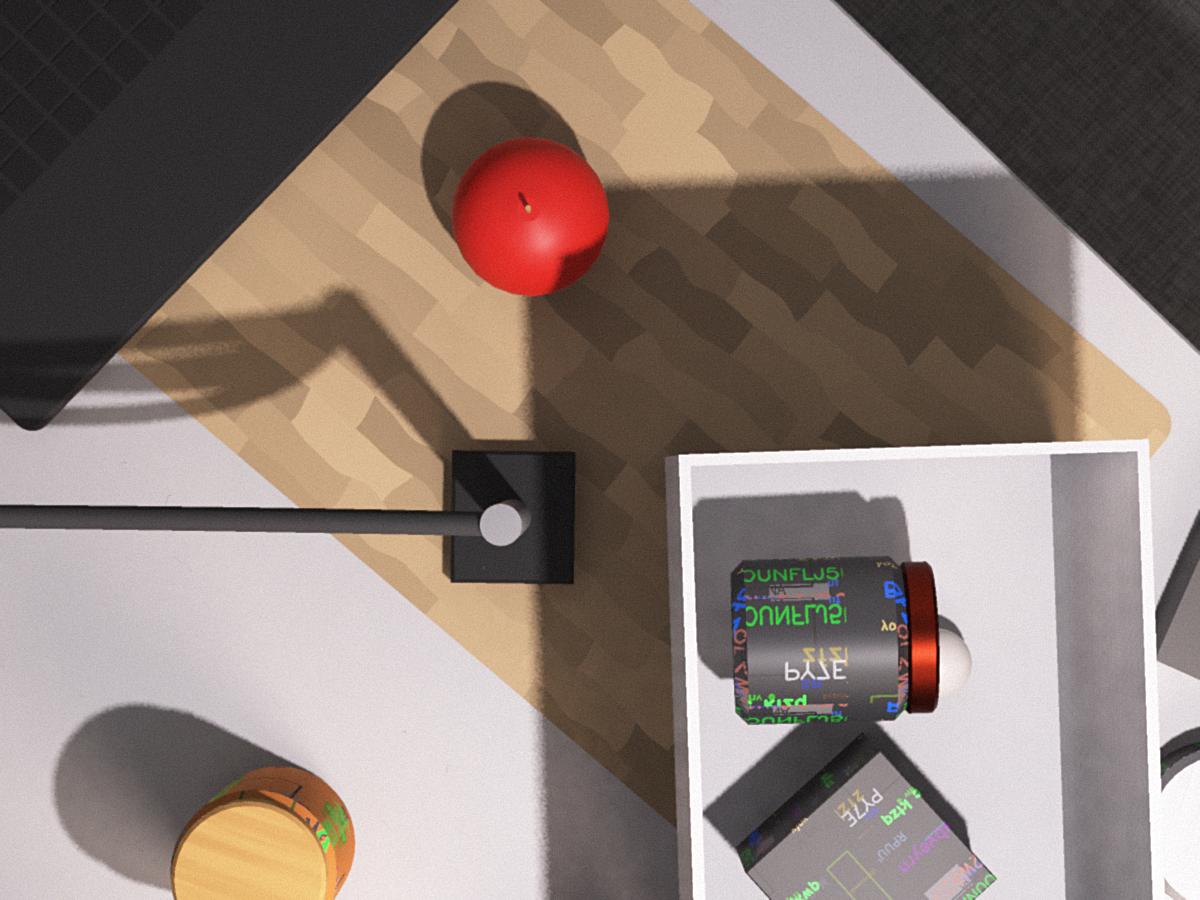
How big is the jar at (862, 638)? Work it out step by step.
Physical size ≈ 9.6 cm
Edge pixels: (732, 643), (938, 636)
Size in pixels = √((938 - 732)² + (643 - 636)²) = 206 px
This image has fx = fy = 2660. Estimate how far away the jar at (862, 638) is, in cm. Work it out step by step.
Depth = focal length · physical size / size in pixels = 2660 · 9.6 / 206 = 124.0 cm
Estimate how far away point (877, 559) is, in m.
1.274
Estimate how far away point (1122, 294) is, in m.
1.354
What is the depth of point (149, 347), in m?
1.352
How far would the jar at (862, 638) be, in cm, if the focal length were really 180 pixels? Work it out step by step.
Depth = focal length · physical size / size in pixels = 180 · 9.6 / 206 = 8.4 cm
